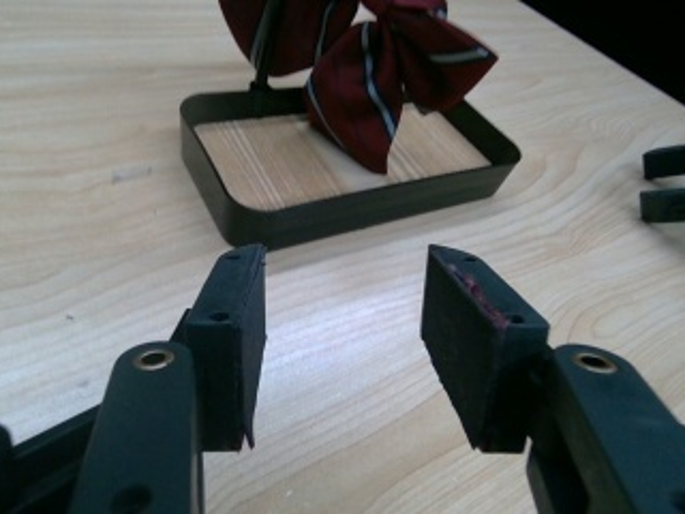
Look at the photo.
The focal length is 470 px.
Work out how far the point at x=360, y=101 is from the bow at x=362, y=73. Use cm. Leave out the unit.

1.4

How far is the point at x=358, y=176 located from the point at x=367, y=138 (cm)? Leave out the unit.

2.3

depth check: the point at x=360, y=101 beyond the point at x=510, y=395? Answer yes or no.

Yes

